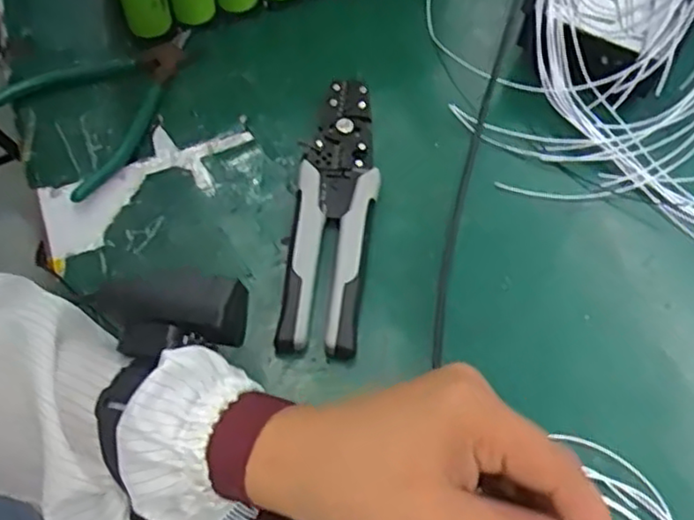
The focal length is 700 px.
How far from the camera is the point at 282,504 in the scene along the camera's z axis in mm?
286

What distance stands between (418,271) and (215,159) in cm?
15.5

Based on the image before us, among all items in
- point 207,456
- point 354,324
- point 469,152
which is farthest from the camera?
point 469,152

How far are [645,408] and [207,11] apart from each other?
0.386 metres

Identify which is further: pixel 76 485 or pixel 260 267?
pixel 260 267

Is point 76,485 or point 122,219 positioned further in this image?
point 122,219

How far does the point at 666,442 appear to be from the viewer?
0.386m

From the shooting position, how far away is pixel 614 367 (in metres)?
0.404

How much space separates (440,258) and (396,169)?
0.069 m

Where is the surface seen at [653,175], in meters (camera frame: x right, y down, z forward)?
(0.195, -0.054, 0.459)

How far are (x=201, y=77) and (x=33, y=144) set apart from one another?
123mm

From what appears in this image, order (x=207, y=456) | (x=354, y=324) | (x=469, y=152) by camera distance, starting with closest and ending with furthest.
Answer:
1. (x=207, y=456)
2. (x=354, y=324)
3. (x=469, y=152)

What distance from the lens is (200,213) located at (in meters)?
0.439

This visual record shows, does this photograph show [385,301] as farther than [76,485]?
Yes

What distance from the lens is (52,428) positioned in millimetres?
309

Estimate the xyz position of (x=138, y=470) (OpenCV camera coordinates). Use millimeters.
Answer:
(-89, 90, 295)

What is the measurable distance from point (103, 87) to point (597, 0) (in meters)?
0.355

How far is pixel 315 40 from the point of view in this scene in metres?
0.521

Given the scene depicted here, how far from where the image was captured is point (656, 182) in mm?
458

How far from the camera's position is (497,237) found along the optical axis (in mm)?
434

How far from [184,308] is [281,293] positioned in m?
0.095

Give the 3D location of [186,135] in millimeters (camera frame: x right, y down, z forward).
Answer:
(-108, -84, 467)

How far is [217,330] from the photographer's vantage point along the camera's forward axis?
0.326 metres
